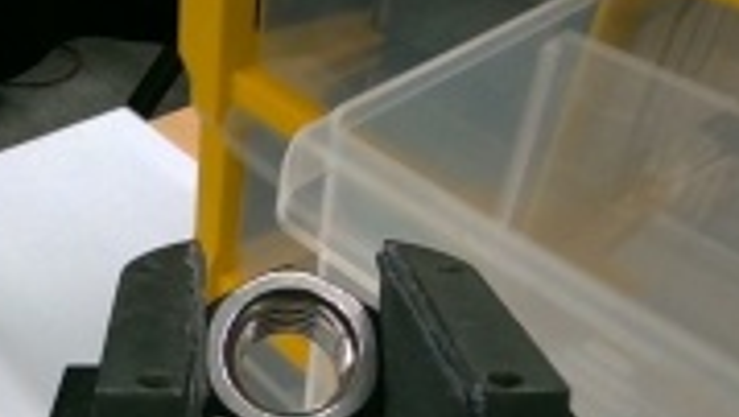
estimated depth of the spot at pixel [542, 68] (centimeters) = 19.6
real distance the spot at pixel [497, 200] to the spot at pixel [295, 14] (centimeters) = 11.0
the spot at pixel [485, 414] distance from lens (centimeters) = 7.5
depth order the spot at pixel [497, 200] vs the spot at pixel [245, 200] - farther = spot at pixel [245, 200]
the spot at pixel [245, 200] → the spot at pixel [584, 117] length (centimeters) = 17.5
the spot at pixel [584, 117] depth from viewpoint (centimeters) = 19.6
